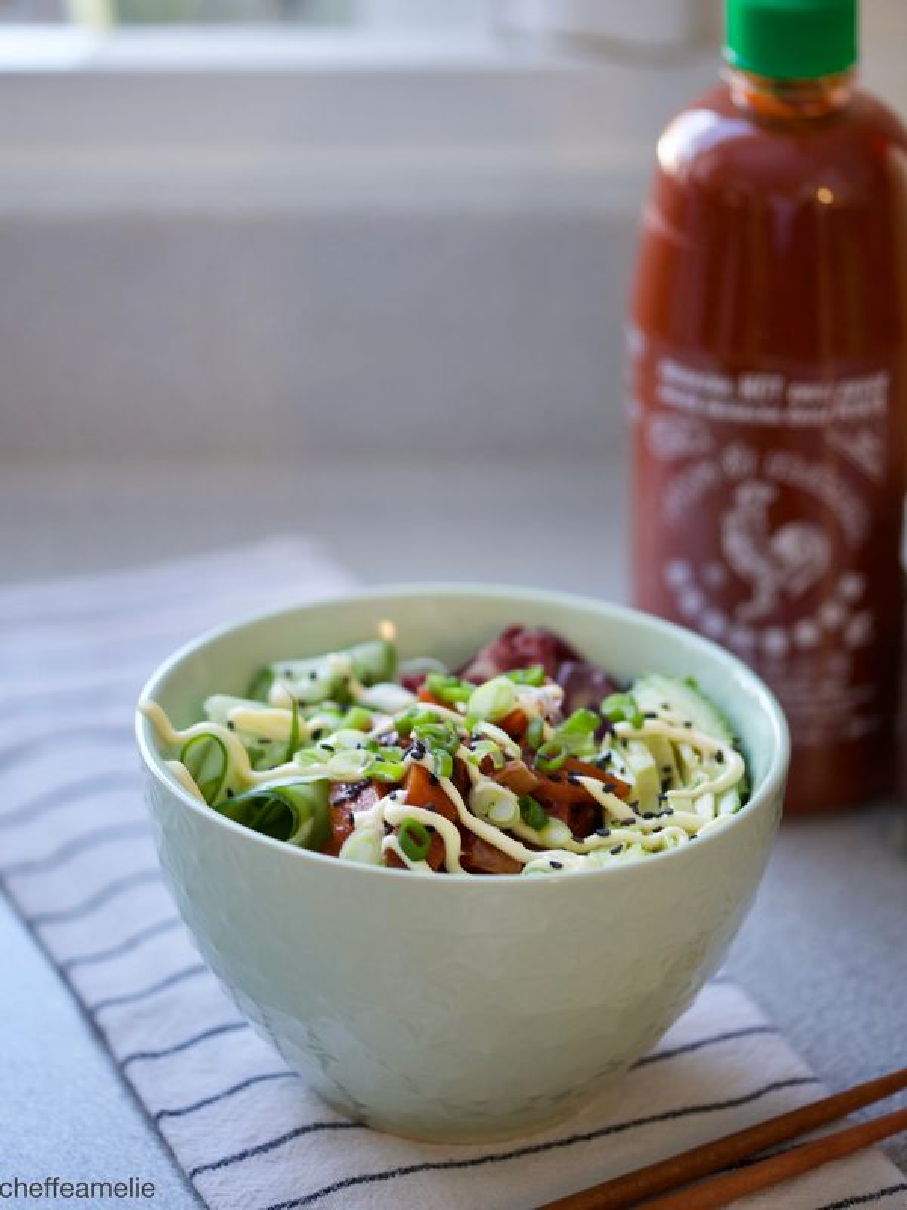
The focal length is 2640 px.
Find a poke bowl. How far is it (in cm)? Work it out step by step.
Pixel: (463, 838)
Edge pixels: (154, 825), (767, 852)
Apparent size = √((767 - 154)² + (852 - 825)²) = 614 px
Physical size ≈ 14.2 cm
Depth = focal length × physical size / apparent size = 2640 × 14.2 / 614 = 61.1 cm
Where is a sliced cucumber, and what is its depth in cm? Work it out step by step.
Pixel: (325, 672)
Edge pixels: (250, 690), (395, 658)
Apparent size = √((395 - 250)² + (690 - 658)²) = 148 px
Physical size ≈ 3.9 cm
Depth = focal length × physical size / apparent size = 2640 × 3.9 / 148 = 69.6 cm
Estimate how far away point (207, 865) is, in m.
0.60
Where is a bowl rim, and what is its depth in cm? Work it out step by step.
Pixel: (470, 590)
Edge pixels: (135, 713), (788, 735)
Apparent size = √((788 - 135)² + (735 - 713)²) = 653 px
Physical size ≈ 16.5 cm
Depth = focal length × physical size / apparent size = 2640 × 16.5 / 653 = 66.7 cm
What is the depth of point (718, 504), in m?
0.76
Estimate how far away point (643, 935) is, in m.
0.59
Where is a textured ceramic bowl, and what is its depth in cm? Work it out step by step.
Pixel: (458, 944)
Edge pixels: (173, 885), (749, 903)
Apparent size = √((749 - 173)² + (903 - 885)²) = 576 px
Physical size ≈ 13.0 cm
Depth = focal length × physical size / apparent size = 2640 × 13.0 / 576 = 59.6 cm
